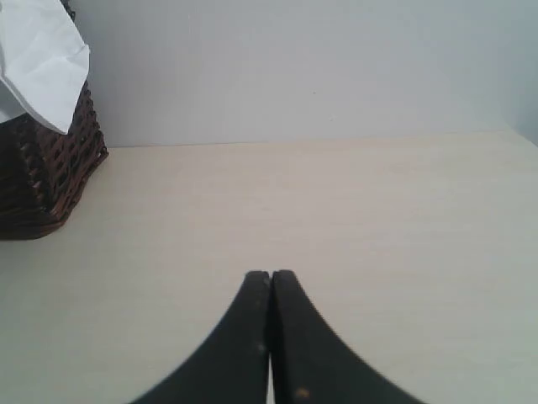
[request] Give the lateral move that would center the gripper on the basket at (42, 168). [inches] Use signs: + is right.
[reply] -9.3
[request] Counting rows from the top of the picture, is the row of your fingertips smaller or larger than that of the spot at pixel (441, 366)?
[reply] smaller
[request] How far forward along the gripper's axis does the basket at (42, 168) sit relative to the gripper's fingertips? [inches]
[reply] 12.9
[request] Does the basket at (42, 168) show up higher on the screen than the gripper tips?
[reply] yes
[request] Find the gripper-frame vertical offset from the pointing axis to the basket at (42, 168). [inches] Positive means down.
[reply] 2.6
